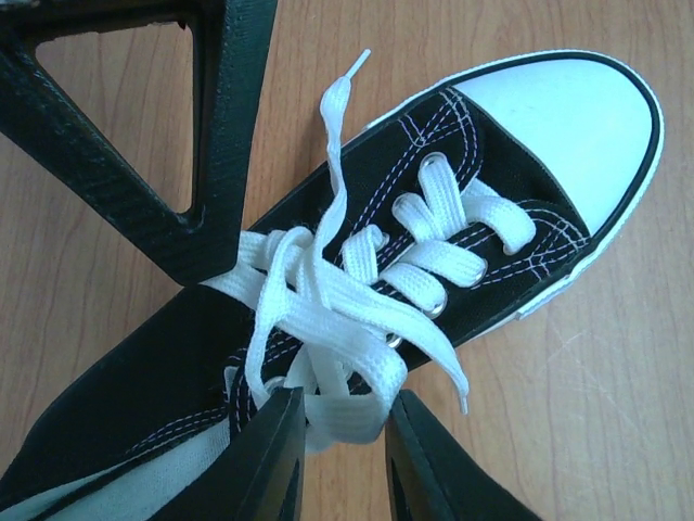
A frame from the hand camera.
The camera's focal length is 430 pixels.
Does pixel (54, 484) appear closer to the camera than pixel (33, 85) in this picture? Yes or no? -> no
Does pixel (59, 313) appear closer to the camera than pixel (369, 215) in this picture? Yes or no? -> no
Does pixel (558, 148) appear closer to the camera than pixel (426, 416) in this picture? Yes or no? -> no
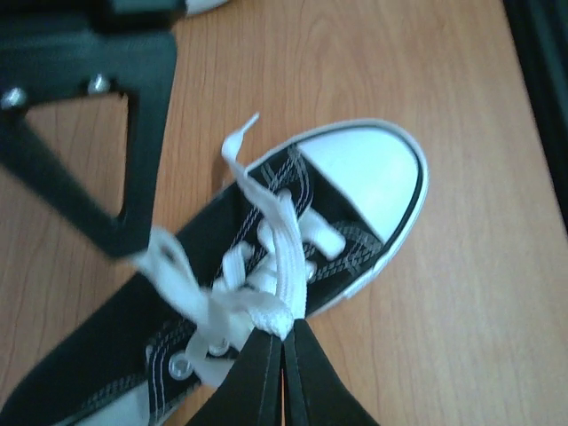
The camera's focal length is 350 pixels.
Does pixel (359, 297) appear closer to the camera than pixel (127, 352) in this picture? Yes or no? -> no
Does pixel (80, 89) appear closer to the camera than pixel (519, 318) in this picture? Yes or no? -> yes
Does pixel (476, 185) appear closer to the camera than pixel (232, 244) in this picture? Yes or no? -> no
